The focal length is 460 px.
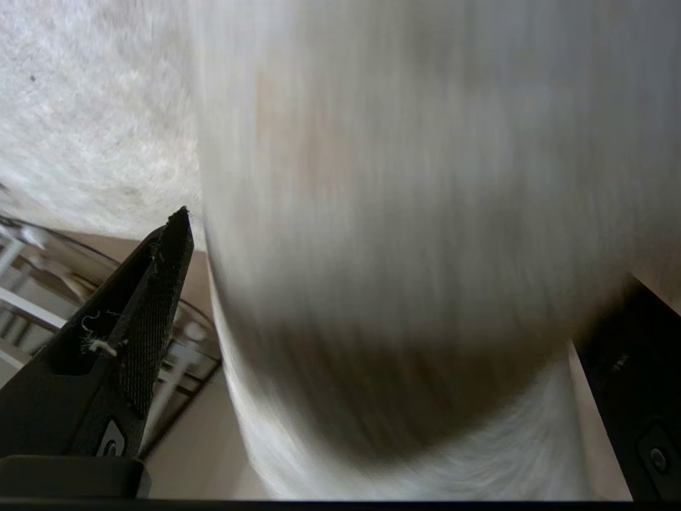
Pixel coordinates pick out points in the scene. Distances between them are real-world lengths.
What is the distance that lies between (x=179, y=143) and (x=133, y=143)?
0.198ft

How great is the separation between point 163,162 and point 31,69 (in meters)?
0.109

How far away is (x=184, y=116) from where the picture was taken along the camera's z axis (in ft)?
0.975

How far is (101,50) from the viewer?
10.46 inches

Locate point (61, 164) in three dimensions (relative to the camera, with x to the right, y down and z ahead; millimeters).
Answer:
(-313, -102, 503)

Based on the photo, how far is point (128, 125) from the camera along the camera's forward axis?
34.3 cm

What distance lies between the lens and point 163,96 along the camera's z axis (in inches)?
11.24

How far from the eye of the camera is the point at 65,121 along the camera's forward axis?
388 millimetres

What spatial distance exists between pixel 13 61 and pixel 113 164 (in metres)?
0.121

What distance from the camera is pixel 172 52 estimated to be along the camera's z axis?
0.242 metres

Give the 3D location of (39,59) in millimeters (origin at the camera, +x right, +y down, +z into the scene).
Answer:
(-205, -133, 306)

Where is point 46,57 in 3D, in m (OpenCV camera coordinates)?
(-0.196, -0.132, 0.300)

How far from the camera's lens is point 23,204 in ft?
2.571

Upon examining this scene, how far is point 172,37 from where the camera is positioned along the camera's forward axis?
0.231 meters

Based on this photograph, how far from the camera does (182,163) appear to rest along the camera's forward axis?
0.366 meters
